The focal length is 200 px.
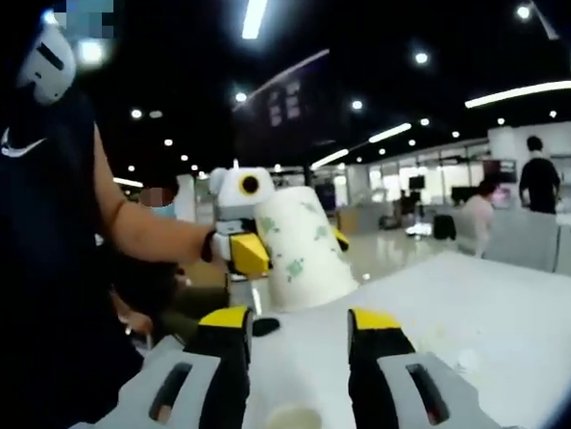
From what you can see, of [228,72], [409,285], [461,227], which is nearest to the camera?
[409,285]

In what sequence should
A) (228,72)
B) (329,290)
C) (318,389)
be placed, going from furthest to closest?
(228,72) > (318,389) > (329,290)

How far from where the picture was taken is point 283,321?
583 mm

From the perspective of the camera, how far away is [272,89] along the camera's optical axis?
0.712 meters

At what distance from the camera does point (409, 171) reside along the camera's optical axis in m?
5.051

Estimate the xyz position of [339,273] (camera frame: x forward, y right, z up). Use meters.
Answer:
(0.127, 0.036, -0.039)

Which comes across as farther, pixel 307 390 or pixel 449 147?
pixel 449 147

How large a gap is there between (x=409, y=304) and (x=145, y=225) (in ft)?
2.486

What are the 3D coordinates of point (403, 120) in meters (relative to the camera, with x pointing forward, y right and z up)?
(3.487, 2.469, 2.028)

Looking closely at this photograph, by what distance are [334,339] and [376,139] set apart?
5016 millimetres

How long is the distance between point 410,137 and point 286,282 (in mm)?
6269

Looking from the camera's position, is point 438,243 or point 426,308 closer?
point 426,308

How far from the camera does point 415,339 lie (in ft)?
1.212

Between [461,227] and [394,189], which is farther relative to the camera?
[394,189]

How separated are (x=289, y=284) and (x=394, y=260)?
12.413 feet

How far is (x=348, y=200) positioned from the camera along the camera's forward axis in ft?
19.275

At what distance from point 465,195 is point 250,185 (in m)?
5.465

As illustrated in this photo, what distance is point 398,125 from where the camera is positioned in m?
3.651

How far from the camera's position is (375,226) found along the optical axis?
17.609 ft

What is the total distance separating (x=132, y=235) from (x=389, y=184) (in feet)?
20.050

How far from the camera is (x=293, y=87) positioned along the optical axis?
0.634 meters

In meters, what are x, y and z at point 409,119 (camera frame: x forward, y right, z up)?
(3.399, 2.572, 2.037)

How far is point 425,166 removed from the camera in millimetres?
4770
